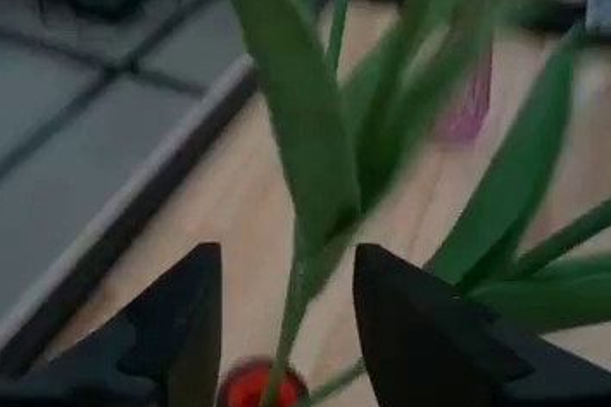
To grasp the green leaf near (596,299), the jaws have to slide right.
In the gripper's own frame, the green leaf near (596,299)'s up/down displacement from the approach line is 5 millimeters down.
